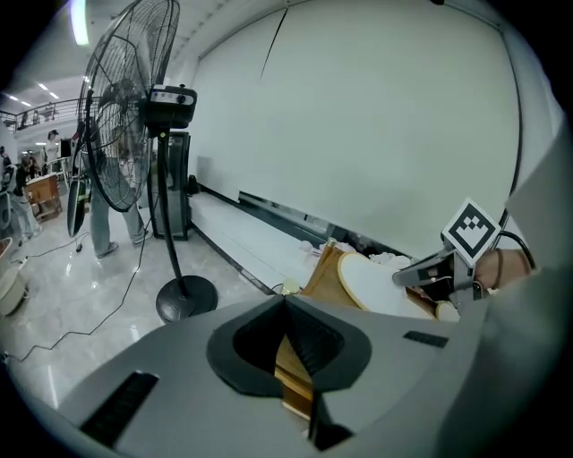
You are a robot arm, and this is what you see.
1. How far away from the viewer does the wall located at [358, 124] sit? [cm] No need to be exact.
52 cm
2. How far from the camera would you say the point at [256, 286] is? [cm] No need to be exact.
97 cm
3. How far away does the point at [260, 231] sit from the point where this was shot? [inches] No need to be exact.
40 in
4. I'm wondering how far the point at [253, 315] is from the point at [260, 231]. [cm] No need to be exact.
96 cm
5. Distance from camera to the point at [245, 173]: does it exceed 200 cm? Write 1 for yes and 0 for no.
0
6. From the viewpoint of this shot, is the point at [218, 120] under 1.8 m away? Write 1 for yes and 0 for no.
1
